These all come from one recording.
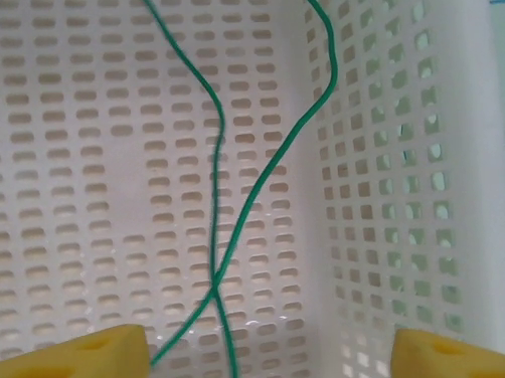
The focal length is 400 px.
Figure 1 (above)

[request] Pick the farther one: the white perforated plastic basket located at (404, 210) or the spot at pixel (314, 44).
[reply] The spot at pixel (314, 44).
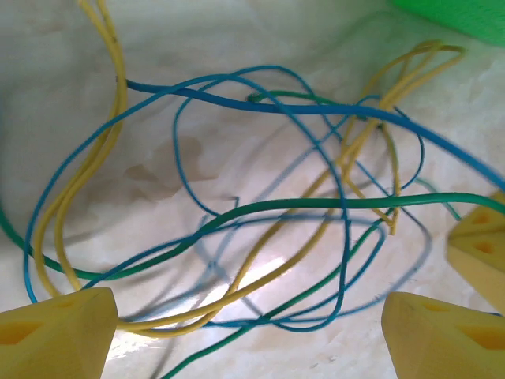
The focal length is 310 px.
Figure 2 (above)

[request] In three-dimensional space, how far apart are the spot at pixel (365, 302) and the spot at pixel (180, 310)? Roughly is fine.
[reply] I'd say 13 cm.
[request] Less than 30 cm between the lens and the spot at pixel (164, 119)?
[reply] yep
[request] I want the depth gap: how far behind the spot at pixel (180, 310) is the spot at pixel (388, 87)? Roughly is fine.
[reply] 6 cm.
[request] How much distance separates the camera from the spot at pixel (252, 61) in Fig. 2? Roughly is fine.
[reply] Looks like 17 cm.
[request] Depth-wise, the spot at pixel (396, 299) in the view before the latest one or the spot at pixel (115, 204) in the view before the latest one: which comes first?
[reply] The spot at pixel (396, 299) in the view before the latest one.
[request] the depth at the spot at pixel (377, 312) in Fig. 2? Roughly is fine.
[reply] It's roughly 23 cm from the lens.
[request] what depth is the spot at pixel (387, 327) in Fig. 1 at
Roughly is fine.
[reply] It's 17 cm away.
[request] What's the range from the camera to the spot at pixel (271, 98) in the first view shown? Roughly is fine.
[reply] It's 22 cm away.
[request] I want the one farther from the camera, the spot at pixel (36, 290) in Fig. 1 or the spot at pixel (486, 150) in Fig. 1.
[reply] The spot at pixel (36, 290) in Fig. 1 sits farther back.
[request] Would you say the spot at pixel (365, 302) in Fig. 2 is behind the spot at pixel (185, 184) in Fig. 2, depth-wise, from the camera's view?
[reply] yep
